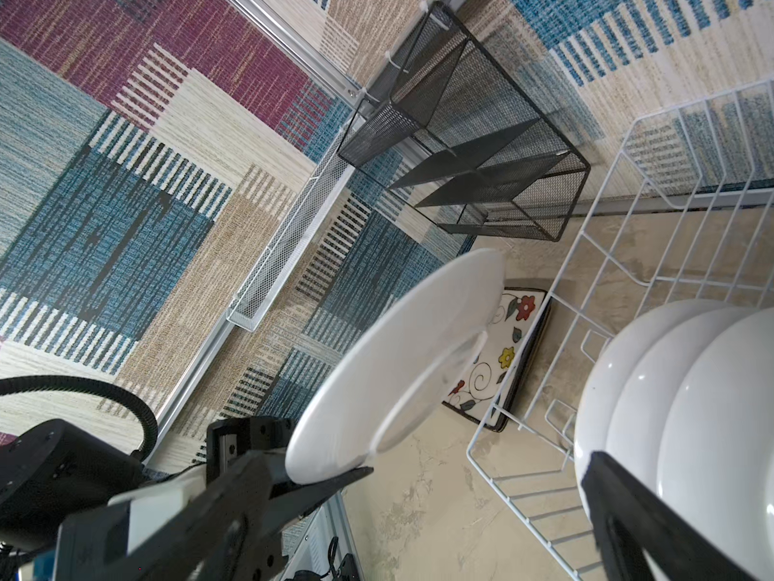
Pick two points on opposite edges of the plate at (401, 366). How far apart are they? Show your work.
Actual span ≈ 17.8 cm
Edges: (302, 483), (500, 253)
Span in the image = √((500 − 302)² + (483 − 253)²) = 303 px
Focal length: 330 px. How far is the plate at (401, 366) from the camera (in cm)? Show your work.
Distance from the camera = focal length × actual span / span in the image = 330 × 17.8 / 303 = 19.4 cm
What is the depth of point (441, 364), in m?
0.207
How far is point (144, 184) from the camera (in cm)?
59.5
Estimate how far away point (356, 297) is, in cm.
79.6
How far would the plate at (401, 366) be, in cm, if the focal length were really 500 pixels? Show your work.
Distance from the camera = focal length × actual span / span in the image = 500 × 17.8 / 303 = 29.4 cm
